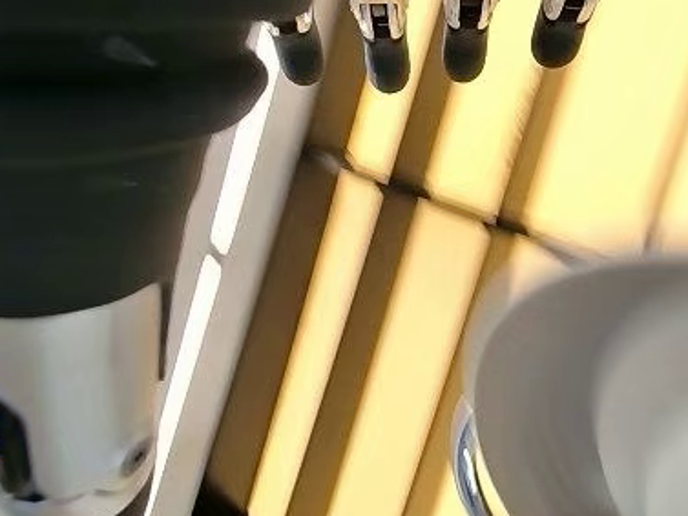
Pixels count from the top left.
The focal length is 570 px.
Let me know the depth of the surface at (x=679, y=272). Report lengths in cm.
19.9cm
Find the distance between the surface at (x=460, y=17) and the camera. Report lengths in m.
0.159m
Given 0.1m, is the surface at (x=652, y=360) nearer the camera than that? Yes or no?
No
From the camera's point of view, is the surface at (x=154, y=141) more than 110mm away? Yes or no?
No
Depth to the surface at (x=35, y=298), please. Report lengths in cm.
6.4cm
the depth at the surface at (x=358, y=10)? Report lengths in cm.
15.3cm
